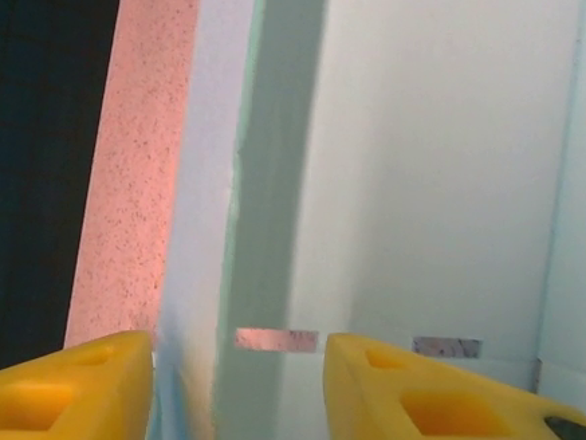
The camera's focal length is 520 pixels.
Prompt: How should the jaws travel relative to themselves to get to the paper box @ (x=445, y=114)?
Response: 1.9 in right, then 1.1 in up, then 1.9 in forward

